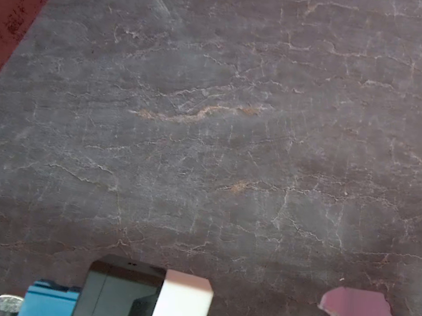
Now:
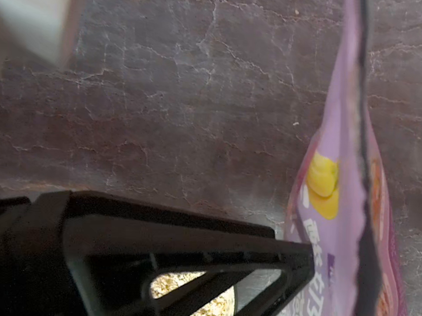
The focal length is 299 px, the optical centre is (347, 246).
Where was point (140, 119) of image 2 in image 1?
[225, 278]
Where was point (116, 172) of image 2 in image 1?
out of view
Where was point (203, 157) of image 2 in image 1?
[268, 307]
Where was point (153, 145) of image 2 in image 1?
[232, 297]
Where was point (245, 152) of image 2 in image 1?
[300, 303]
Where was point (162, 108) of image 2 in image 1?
[241, 269]
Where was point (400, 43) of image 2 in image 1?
out of view
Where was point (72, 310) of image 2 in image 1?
out of view
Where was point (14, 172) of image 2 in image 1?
out of view
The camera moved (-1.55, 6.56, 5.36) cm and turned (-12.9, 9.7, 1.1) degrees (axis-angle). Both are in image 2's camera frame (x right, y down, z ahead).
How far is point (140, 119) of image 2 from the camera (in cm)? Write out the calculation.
Match in image 1: (225, 278)
Lens distortion: small, but non-square pixels can throw off triangulation
Depth ≈ 25.9 cm
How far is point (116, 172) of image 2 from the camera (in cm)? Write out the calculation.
Match in image 1: out of view, so can't triangulate
Depth ≈ 25.7 cm
